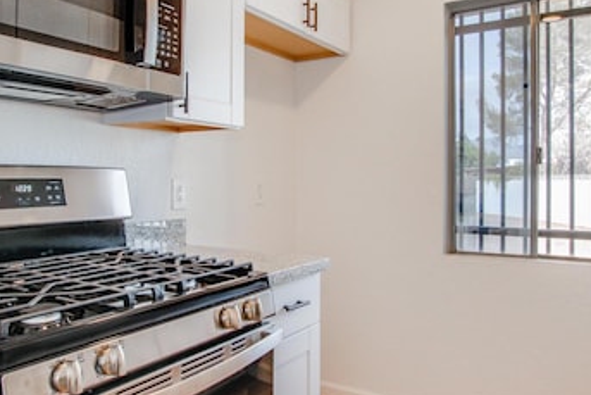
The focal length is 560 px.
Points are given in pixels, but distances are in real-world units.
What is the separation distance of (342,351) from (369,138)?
1135mm

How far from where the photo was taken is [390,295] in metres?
2.89

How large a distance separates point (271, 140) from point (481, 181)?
1.06m

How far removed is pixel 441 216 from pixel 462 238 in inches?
6.8

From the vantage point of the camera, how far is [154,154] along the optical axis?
6.97ft

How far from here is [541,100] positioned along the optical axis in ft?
8.52

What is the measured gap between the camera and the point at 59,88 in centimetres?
146

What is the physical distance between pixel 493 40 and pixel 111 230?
1.98 metres

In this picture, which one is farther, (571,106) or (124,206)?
(571,106)

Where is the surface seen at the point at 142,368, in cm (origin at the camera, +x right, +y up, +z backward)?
(-32, -35, -114)

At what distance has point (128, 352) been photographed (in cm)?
110

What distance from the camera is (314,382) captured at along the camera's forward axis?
194 centimetres

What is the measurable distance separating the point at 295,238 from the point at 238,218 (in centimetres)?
59

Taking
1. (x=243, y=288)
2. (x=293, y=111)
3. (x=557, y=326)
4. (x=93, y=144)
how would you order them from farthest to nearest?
(x=293, y=111) > (x=557, y=326) > (x=93, y=144) > (x=243, y=288)

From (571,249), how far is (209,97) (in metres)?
1.78

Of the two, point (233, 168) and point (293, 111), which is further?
point (293, 111)

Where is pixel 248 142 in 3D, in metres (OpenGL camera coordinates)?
(-0.23, 0.27, -2.71)

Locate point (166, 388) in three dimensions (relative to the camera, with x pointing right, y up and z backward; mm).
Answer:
(-274, -401, -1181)

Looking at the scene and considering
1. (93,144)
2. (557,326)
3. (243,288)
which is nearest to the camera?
(243,288)

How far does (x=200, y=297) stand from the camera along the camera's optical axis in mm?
1325

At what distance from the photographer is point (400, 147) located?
2829 millimetres

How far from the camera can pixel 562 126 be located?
256 centimetres
